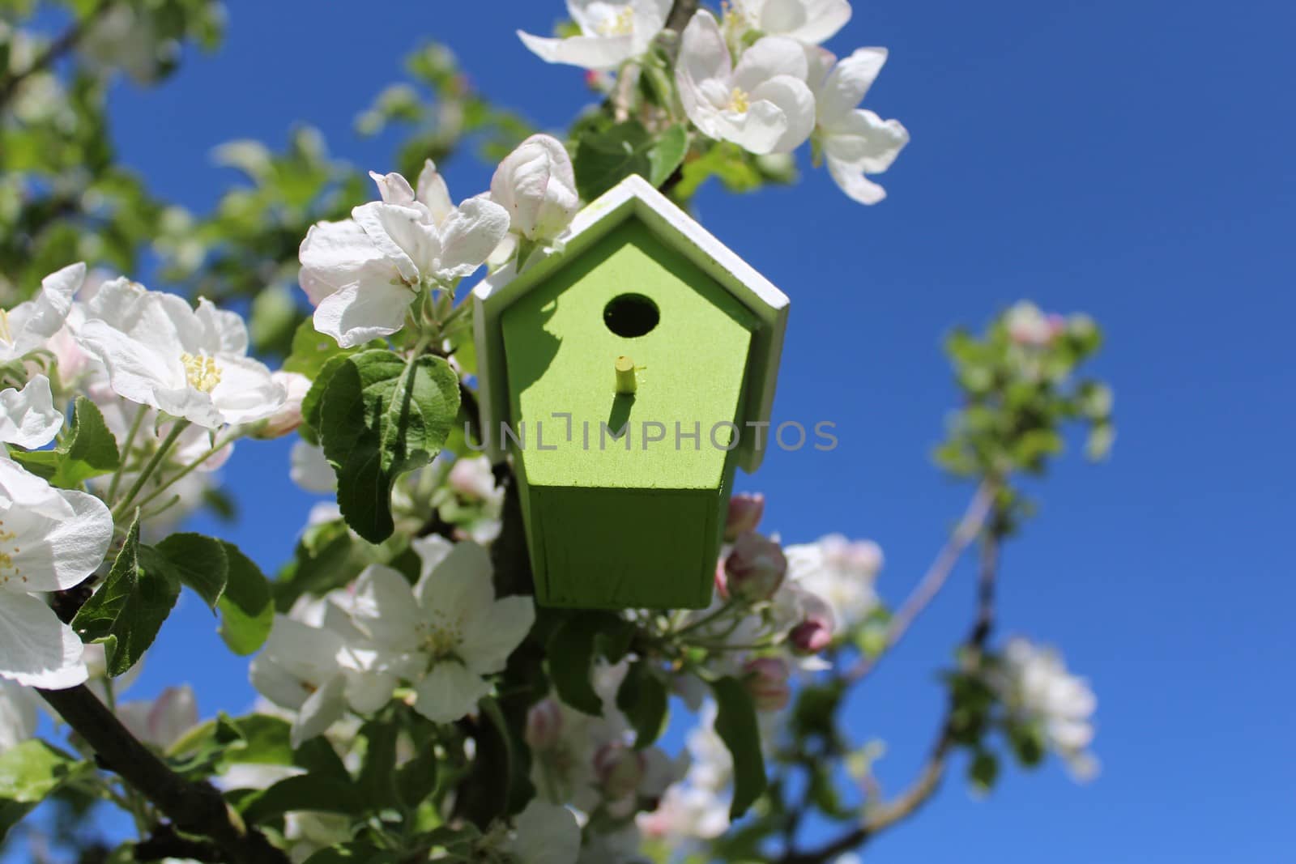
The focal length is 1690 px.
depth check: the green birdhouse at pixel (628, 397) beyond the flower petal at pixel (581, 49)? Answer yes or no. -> no
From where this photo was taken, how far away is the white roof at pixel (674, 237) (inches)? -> 13 inches
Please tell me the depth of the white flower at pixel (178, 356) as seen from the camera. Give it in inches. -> 13 inches
